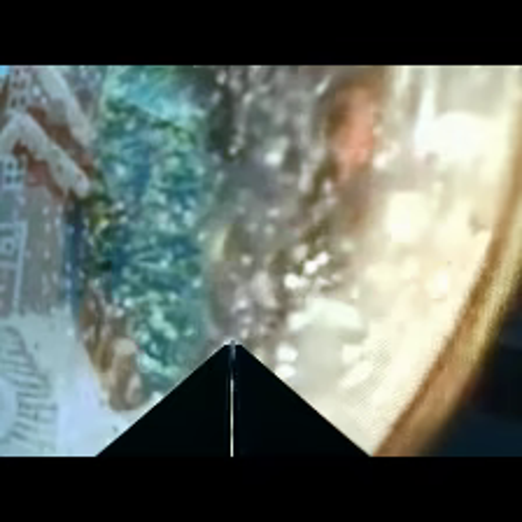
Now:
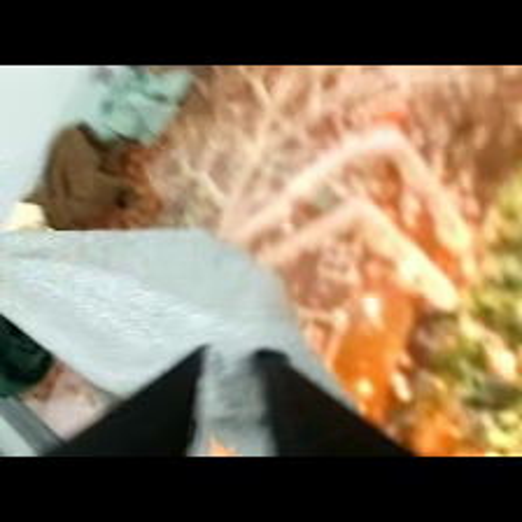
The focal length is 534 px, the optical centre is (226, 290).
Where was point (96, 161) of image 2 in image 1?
out of view
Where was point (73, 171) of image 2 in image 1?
out of view
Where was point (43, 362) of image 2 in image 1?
out of view
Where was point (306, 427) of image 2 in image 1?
on the gripper
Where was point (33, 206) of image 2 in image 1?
out of view
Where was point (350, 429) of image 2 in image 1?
on the gripper
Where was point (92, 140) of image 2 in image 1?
out of view
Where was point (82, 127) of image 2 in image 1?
out of view
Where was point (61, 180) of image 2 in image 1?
out of view
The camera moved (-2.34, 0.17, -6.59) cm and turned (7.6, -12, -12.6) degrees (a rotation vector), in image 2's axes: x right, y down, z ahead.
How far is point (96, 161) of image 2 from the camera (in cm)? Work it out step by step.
In image 1: out of view, so can't triangulate
Estimated depth ≈ 81.4 cm
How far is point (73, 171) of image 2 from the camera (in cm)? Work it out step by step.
In image 1: out of view, so can't triangulate
Estimated depth ≈ 83.2 cm
